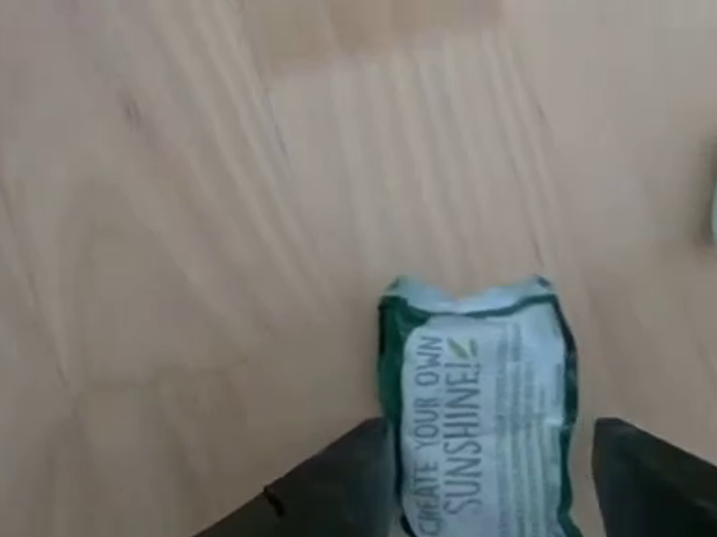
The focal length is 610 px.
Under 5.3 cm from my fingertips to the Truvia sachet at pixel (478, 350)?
yes
